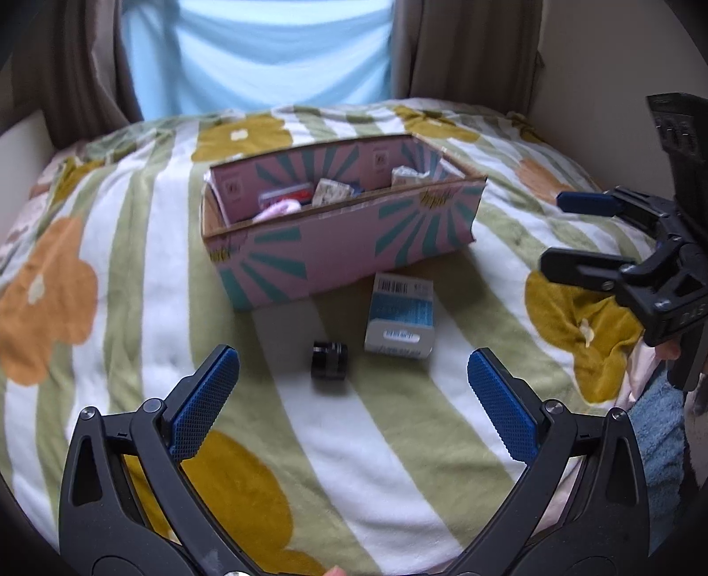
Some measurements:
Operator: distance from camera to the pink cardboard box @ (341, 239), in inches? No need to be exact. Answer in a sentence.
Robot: From the viewpoint of this photo, the pink cardboard box @ (341, 239) is 10 inches away.
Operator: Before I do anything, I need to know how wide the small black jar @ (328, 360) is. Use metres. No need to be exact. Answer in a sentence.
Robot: The estimated width of the small black jar @ (328, 360) is 0.03 metres.
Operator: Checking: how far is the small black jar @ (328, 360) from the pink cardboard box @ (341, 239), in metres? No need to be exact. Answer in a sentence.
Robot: The pink cardboard box @ (341, 239) lies at a distance from the small black jar @ (328, 360) of about 0.11 metres.
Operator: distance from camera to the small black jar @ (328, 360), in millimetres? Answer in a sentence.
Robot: The z-distance from the camera to the small black jar @ (328, 360) is 232 millimetres.
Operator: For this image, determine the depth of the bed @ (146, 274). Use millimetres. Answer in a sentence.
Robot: Along the camera's viewing axis, the bed @ (146, 274) is 280 millimetres out.
